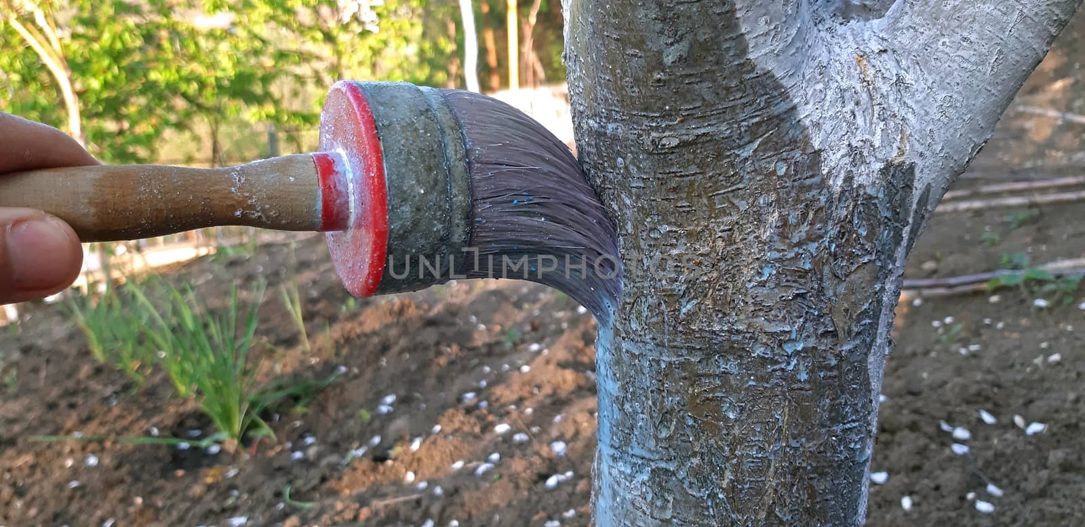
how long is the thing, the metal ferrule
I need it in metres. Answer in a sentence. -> The true length of the metal ferrule, not its pixel size, is 0.054 meters.
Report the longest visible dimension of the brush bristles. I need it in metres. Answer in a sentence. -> The span of the brush bristles along its longest direction is 0.077 meters.
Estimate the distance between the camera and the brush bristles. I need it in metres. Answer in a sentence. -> The brush bristles sit 0.247 meters from the camera.
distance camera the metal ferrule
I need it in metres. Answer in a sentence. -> The distance between the camera and the metal ferrule comes out to 0.229 meters.
